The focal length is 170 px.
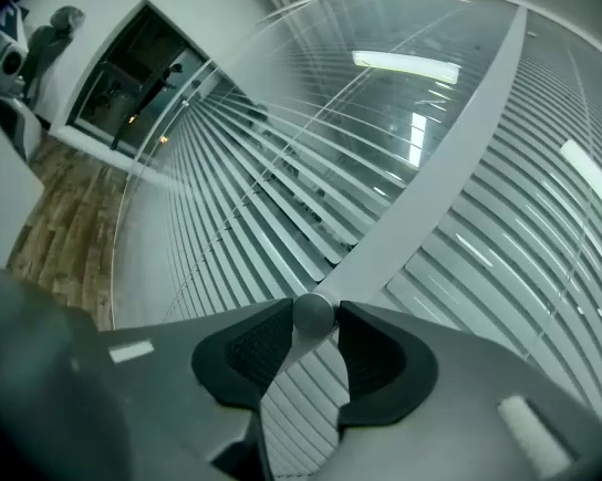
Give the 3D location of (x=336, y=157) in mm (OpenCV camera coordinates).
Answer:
(42, -100, 182)

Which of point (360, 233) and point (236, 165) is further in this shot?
point (236, 165)

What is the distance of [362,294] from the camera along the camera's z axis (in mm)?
119

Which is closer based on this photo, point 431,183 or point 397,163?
point 431,183

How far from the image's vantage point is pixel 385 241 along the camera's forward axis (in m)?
0.113

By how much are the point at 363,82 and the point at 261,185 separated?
0.748 ft

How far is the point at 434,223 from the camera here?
0.096 metres

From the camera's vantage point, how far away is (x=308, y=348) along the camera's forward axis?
0.462ft

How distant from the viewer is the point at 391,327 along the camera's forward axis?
0.193 feet

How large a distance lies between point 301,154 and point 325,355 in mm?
240

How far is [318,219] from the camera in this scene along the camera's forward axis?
181mm

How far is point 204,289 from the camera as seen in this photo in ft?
0.834

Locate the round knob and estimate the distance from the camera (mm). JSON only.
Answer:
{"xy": [312, 315], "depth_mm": 108}

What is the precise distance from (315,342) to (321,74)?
41.6 cm

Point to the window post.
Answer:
(429,156)

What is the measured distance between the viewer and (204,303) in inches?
9.80

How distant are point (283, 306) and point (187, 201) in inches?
14.69

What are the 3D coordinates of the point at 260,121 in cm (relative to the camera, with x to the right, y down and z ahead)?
(-8.4, -22.9, 27.7)

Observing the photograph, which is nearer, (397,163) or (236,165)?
(397,163)
